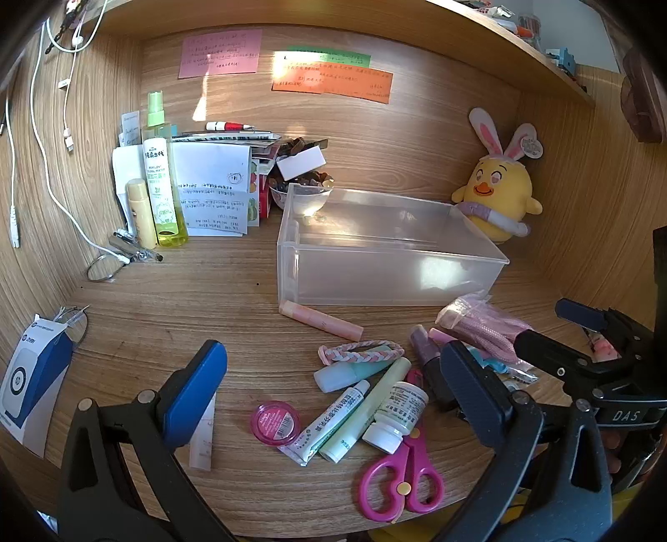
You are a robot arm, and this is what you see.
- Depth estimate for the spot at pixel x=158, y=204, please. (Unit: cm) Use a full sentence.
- The range from the camera to the spot at pixel x=158, y=204 is 26.9 centimetres.
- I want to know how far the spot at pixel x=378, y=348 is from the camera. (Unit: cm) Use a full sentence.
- From the lens, the spot at pixel x=378, y=348 is about 21.4 centimetres away.
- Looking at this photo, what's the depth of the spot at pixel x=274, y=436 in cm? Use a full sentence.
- Along the camera's viewing axis, the spot at pixel x=274, y=436 is 14.1 centimetres out.
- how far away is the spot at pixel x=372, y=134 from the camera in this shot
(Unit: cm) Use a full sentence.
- The distance from the camera to the spot at pixel x=372, y=134 is 42.5 centimetres.
